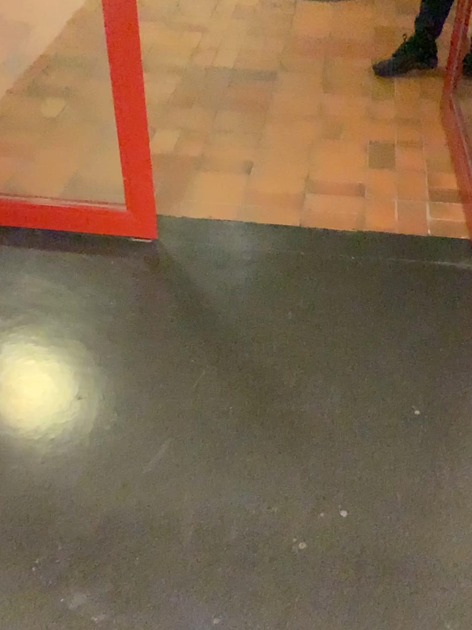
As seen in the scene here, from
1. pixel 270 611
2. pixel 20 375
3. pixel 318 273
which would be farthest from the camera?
pixel 318 273

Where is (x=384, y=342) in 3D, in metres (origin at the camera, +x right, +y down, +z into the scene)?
(0.40, 0.07, 2.07)

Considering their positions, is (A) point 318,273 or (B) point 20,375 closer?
(B) point 20,375

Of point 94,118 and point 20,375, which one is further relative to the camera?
point 94,118

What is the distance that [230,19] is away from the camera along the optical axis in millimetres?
4051

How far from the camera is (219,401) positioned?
1.92m

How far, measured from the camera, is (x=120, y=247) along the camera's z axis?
96.0 inches

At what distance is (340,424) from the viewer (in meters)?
1.85

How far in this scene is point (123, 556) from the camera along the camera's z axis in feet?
5.16

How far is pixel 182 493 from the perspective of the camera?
170cm

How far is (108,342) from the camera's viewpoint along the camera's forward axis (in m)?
2.09

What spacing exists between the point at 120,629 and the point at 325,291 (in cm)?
114

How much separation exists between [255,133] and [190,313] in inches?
43.3

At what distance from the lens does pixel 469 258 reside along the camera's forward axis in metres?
2.37

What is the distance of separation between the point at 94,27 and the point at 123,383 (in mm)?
2642

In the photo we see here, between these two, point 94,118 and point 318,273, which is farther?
point 94,118

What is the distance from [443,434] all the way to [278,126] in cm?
163

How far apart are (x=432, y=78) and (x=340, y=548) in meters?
2.47

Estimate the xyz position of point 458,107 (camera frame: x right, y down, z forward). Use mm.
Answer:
(911, -850, 3184)

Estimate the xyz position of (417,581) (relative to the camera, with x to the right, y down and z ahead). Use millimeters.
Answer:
(357, 525, 1521)

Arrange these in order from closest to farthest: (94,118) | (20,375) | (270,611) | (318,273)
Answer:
(270,611), (20,375), (318,273), (94,118)

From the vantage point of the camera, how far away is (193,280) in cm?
229

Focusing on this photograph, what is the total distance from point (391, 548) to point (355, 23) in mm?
3117
